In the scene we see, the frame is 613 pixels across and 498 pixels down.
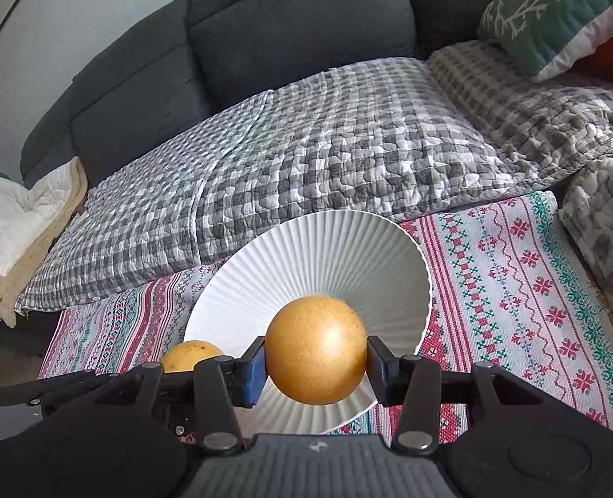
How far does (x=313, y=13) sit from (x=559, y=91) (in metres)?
0.558

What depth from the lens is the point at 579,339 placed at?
0.533 feet

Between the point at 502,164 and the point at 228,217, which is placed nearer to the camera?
the point at 502,164

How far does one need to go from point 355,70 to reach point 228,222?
1.455ft

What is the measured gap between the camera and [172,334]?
332 millimetres

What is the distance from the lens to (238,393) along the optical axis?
97 millimetres

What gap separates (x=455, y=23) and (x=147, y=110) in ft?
2.761

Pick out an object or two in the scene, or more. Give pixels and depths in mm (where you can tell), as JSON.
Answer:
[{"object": "beige blanket", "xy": [13, 228]}, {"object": "large golden-orange fruit", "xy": [316, 349], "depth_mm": 115}]

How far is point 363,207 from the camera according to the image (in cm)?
31.8

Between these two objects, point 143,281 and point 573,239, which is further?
point 143,281

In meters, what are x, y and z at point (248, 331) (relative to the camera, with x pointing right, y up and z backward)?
(-0.052, -0.073, -0.285)

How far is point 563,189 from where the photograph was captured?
8.66 inches

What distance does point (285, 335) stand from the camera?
121mm

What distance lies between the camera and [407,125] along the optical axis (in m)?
0.347

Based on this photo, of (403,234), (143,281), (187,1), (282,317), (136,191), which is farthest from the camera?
(187,1)

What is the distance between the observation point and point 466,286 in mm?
234

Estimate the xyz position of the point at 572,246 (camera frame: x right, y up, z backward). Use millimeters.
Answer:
(222, 6, -210)

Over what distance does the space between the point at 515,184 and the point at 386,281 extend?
149 mm
